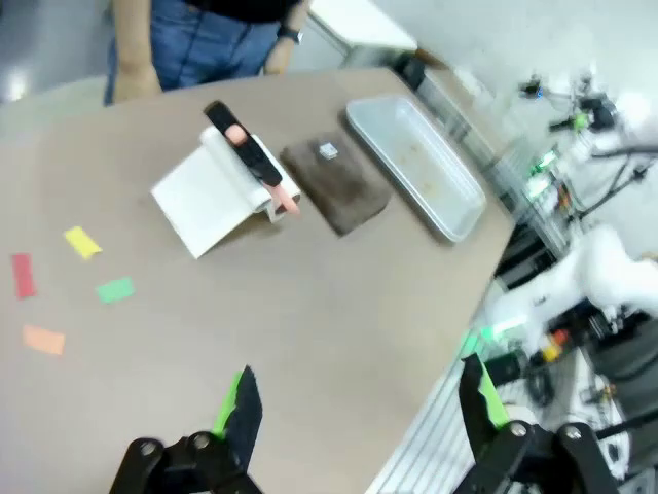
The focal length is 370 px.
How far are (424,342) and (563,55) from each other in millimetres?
3409

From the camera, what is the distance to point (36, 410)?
233 mm

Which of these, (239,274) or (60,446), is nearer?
(60,446)

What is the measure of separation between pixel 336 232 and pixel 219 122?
0.894 feet

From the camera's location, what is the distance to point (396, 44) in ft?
4.033

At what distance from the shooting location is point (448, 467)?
0.624 metres

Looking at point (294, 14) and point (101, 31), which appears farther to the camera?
point (101, 31)

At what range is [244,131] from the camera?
0.330 metres

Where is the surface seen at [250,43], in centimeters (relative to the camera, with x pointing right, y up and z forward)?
(-15.5, 41.5, 65.2)

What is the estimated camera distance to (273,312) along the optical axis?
0.431 m

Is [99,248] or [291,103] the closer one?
[99,248]

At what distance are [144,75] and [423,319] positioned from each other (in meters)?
0.627

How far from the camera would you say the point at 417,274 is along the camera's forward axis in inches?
24.46

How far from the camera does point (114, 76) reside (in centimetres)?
55.9

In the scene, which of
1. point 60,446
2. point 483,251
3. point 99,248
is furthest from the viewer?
point 483,251

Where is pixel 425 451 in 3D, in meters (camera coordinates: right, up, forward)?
(0.179, -0.367, 0.609)

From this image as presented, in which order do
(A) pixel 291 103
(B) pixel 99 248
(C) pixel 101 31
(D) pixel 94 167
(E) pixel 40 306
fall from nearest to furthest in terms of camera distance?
(E) pixel 40 306 < (B) pixel 99 248 < (D) pixel 94 167 < (A) pixel 291 103 < (C) pixel 101 31

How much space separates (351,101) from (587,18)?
3.187 meters

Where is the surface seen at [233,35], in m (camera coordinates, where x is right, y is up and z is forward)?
(-0.174, 0.399, 0.592)

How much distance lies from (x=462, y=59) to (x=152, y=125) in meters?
3.568

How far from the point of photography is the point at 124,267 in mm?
350

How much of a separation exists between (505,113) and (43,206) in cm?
231.3

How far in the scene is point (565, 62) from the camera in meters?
2.578
